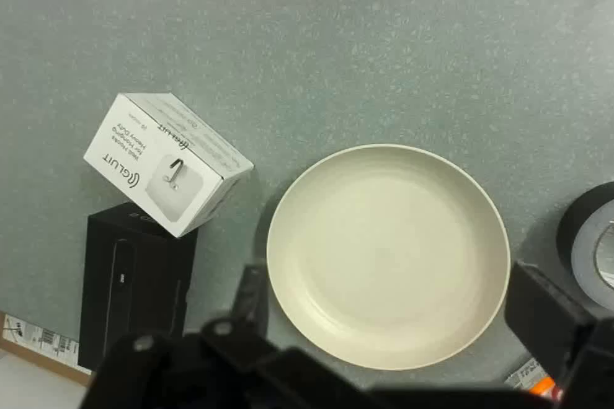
Planning a pinch grasp: is the cream plate narrower than the 10 centimetres finger gap? True or false? -> false
Q: distance between the cream plate at pixel [389, 204] and the black tape roll at pixel [588, 266] in cm? No need to be exact. Say it as you would aloud. -> nineteen centimetres
Which is farther out, the black tape roll or the cream plate? -> the cream plate
